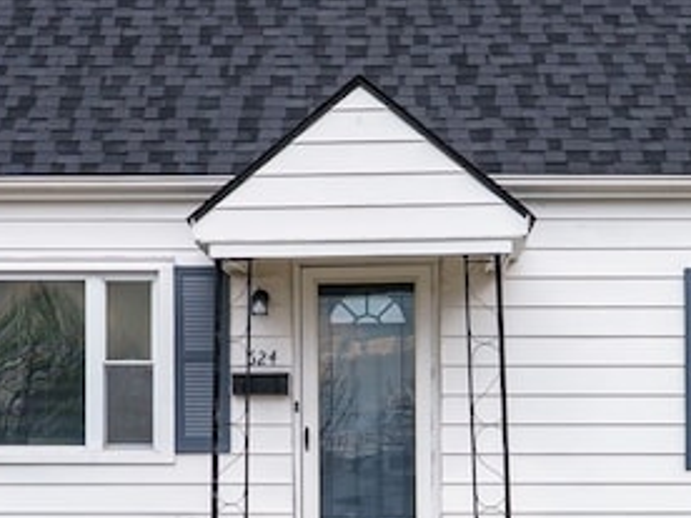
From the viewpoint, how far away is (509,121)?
43.4 ft

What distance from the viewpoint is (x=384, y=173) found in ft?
39.6

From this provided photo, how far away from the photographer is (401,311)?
42.8 feet

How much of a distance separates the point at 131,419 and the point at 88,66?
256 centimetres

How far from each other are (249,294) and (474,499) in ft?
6.52

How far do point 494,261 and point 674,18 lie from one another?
2.65 m

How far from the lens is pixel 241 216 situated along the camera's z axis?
12065 millimetres

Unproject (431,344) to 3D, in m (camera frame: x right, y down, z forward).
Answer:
(0.57, 0.56, 12.94)

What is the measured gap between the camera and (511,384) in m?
12.9

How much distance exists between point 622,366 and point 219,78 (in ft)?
11.2

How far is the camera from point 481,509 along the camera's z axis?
42.0 ft

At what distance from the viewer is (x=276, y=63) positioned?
13.8 metres

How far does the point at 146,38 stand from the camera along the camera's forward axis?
1406 centimetres

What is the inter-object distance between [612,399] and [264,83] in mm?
3246

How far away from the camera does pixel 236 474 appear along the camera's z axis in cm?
1290

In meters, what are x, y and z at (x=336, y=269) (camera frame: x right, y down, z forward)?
(-0.06, 0.07, 13.00)

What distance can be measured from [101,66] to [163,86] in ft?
1.69

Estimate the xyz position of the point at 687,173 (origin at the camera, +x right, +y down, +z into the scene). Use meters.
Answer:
(2.22, -0.55, 12.75)
